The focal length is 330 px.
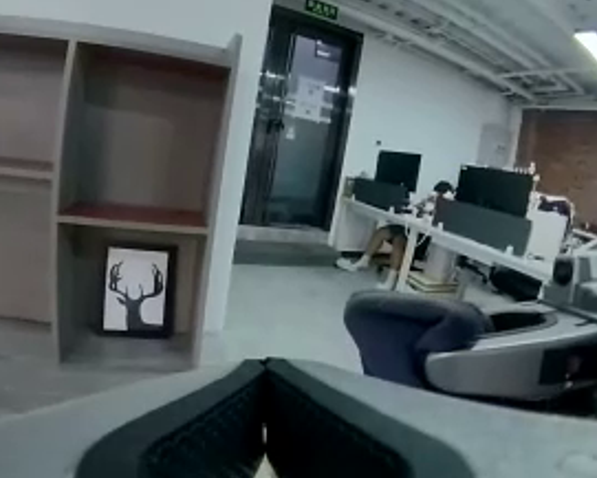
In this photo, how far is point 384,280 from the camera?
11.879 feet

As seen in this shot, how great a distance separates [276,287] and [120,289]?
238.4cm

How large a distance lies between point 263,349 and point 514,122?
540.2cm

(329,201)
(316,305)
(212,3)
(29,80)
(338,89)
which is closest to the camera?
(29,80)

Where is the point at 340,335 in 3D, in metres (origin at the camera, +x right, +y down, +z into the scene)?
(0.302, 0.699, 2.385)

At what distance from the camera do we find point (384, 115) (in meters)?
3.931

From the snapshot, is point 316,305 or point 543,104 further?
point 543,104

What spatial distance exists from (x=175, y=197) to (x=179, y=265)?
14.8cm

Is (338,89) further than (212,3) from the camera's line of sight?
Yes

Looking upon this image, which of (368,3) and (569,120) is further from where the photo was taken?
(569,120)

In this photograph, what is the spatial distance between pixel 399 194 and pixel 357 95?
140.0 cm

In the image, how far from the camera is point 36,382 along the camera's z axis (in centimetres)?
45.0

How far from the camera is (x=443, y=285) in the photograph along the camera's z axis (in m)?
3.070

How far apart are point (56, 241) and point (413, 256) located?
3.079m

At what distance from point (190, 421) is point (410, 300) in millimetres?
148

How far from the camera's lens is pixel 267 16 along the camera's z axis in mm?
608

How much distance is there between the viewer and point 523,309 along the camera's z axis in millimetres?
214

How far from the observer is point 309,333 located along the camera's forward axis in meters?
2.335

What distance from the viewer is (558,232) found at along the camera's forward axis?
1.871 m

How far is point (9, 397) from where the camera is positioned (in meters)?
0.398

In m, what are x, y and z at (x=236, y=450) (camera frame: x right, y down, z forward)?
(-0.017, 0.061, 0.088)

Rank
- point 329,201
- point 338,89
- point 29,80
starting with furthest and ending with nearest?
point 329,201 → point 338,89 → point 29,80

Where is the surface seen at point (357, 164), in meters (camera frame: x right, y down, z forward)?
(0.734, -0.907, 3.976)
